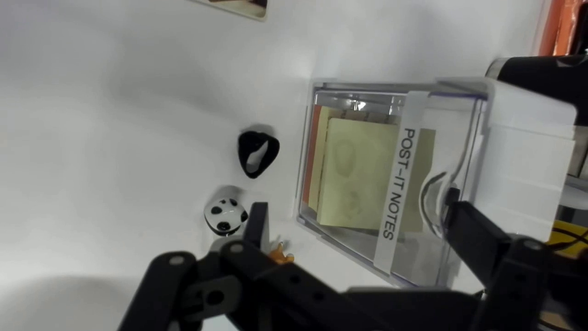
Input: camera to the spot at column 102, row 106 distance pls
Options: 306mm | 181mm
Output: 181mm
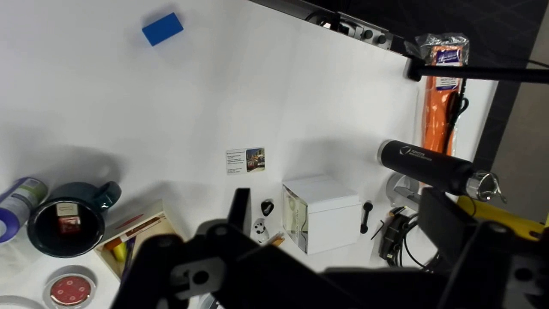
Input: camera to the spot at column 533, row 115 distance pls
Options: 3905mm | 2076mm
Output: 2076mm
